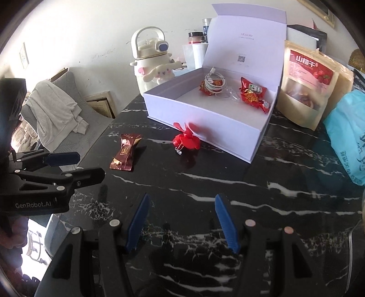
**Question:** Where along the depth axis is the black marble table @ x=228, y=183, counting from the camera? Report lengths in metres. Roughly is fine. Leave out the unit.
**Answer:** 0.17

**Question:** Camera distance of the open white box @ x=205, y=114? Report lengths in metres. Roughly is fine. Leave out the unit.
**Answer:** 0.18

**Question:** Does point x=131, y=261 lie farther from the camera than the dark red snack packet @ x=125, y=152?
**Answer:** no

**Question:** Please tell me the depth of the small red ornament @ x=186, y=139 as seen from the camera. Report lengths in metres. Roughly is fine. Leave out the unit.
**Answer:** 0.19

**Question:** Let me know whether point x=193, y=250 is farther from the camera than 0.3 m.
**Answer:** no

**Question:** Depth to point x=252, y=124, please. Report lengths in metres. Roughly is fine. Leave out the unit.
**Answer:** 0.23

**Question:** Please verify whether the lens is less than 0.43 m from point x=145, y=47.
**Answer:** yes

